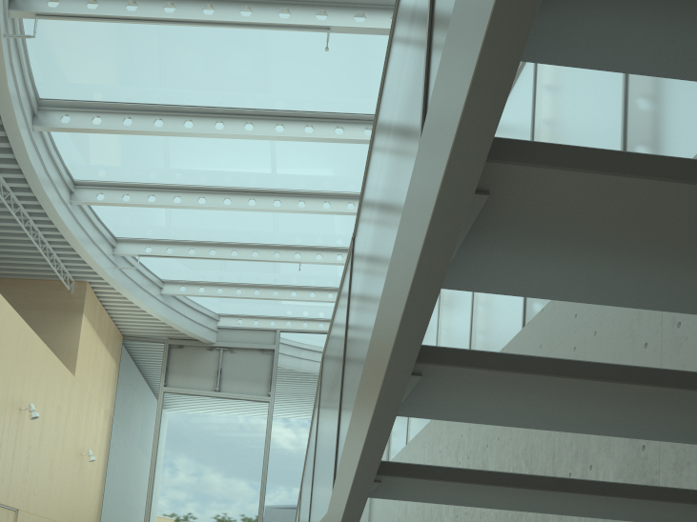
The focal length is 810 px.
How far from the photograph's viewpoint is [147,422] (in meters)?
14.1

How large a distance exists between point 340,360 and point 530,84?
4804mm

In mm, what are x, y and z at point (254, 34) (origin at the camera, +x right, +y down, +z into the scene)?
(-814, -1853, 7542)

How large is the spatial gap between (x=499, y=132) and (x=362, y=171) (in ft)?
6.93

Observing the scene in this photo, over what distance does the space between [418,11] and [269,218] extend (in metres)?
9.22

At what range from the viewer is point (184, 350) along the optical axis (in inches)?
579

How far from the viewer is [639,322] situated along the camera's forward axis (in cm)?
419

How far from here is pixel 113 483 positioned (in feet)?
44.6

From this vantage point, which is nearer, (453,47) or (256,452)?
(453,47)

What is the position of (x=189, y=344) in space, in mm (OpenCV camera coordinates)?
(-2885, 1480, 14685)

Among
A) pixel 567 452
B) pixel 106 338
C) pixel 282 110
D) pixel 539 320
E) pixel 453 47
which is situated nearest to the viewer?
pixel 453 47

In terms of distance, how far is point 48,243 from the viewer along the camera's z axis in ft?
34.5

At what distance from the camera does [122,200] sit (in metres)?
10.1

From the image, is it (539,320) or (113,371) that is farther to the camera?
(113,371)

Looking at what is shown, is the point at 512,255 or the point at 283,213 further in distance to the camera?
the point at 283,213

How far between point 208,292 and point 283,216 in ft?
9.72

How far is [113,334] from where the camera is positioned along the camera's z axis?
544 inches

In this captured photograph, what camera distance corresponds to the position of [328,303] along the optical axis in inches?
561

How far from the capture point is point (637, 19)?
119cm

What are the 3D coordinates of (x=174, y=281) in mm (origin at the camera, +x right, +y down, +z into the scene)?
(-2795, 330, 13267)

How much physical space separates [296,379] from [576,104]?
9.60 m

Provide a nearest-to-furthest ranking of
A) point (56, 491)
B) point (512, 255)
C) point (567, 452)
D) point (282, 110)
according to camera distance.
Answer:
1. point (512, 255)
2. point (567, 452)
3. point (282, 110)
4. point (56, 491)

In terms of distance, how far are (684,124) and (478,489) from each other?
2752 mm
